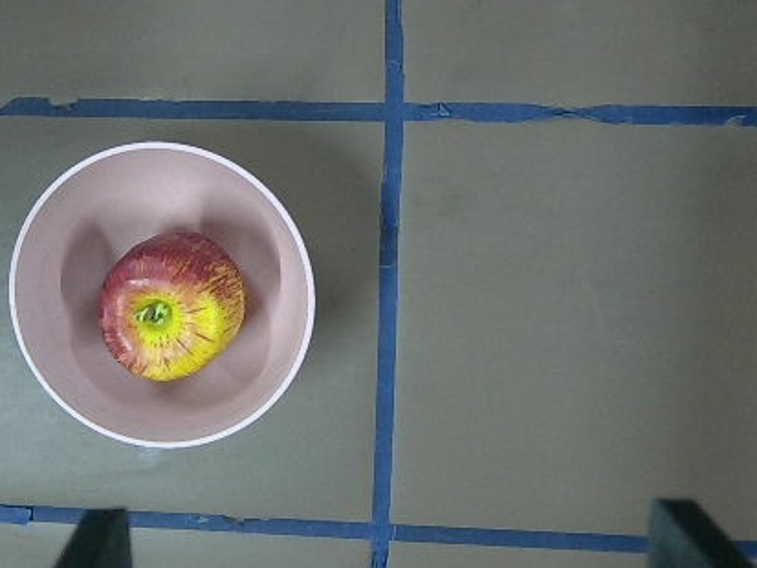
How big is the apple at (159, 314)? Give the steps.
Real span ≈ 7.3 cm
Edge pixels: (115, 359), (223, 252)
Apparent span = √((223 − 115)² + (359 − 252)²) = 152 px
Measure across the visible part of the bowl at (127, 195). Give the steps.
Real span ≈ 14.9 cm
Edge pixels: (162, 143), (162, 446)
Apparent span = 446 − 143 = 303 px
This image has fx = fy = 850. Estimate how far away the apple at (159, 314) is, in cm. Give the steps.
Distance from the camera = focal length × real span / apparent span = 850 × 7.3 / 152 = 40.8 cm
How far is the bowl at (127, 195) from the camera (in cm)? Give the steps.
Distance from the camera = focal length × real span / apparent span = 850 × 14.9 / 303 = 41.8 cm
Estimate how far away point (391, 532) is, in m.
0.487
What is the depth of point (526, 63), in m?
0.447
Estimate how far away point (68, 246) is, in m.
0.443
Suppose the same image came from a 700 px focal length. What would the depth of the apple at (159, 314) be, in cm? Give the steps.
Distance from the camera = focal length × real span / apparent span = 700 × 7.3 / 152 = 33.6 cm
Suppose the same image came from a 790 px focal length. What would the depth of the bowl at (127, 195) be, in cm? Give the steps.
Distance from the camera = focal length × real span / apparent span = 790 × 14.9 / 303 = 38.8 cm
